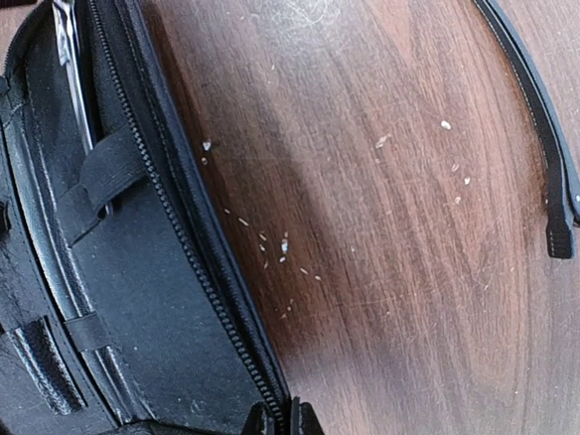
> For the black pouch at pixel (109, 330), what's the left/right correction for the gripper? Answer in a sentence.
The off-center distance of the black pouch at pixel (109, 330) from the gripper centerline is 8.4cm left.
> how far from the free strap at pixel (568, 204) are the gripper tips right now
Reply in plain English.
Distance from the fingertips to the free strap at pixel (568, 204): 12.2cm.
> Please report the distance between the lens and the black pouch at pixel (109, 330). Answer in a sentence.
Relative to the camera, the black pouch at pixel (109, 330) sits at a depth of 14.7cm.
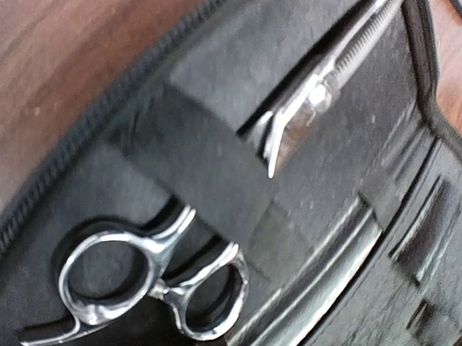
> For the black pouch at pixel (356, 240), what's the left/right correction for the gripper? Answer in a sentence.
The off-center distance of the black pouch at pixel (356, 240) from the gripper centerline is 6.4cm right.
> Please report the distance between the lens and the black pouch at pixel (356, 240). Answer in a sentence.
Relative to the camera, the black pouch at pixel (356, 240) sits at a depth of 11.1cm.
